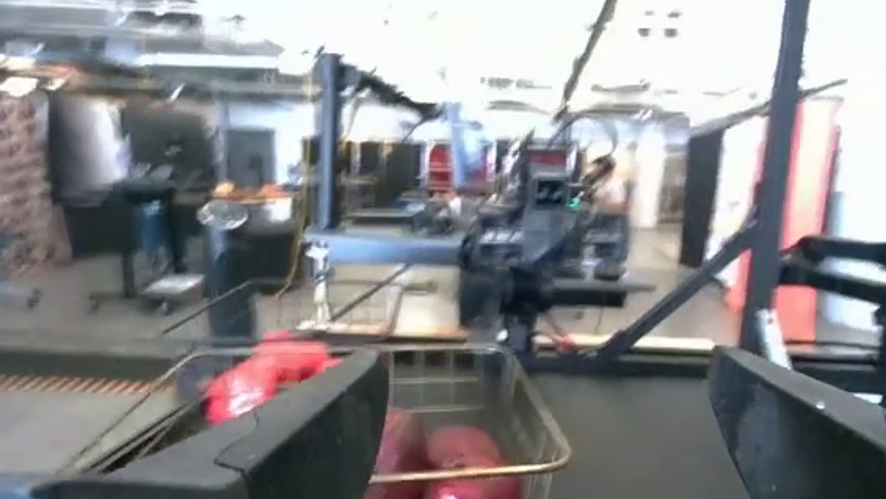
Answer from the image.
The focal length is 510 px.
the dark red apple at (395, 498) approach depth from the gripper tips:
17.5 cm
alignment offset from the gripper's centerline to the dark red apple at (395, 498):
left 8.5 cm, down 20.2 cm
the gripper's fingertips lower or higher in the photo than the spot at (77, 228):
lower
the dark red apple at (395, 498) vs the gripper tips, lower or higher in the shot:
lower
